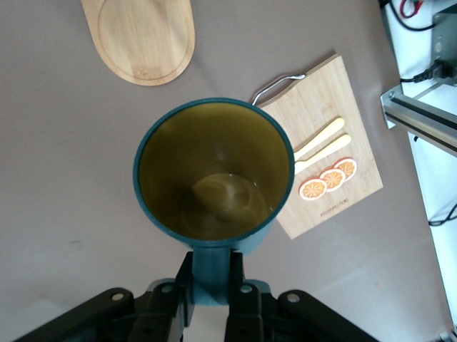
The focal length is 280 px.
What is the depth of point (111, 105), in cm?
42.9
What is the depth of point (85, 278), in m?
0.607
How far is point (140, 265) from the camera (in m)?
0.619
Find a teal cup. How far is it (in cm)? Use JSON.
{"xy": [213, 167], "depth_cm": 21.5}
